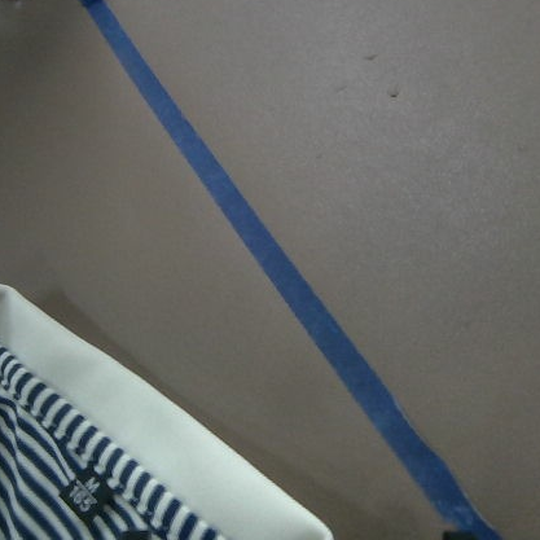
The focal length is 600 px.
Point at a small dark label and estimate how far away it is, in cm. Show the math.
Position in the image: (86, 495)
Edges: (73, 508), (104, 480)
Apparent span = sqrt((104 - 73)**2 + (508 - 480)**2) = 42 px
Actual span ~ 1.4 cm
Distance from the camera = focal length * actual span / apparent span = 600 * 1.4 / 42 = 20.0 cm
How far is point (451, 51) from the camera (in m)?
0.229
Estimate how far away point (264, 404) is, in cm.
19.6
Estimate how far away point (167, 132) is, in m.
0.257
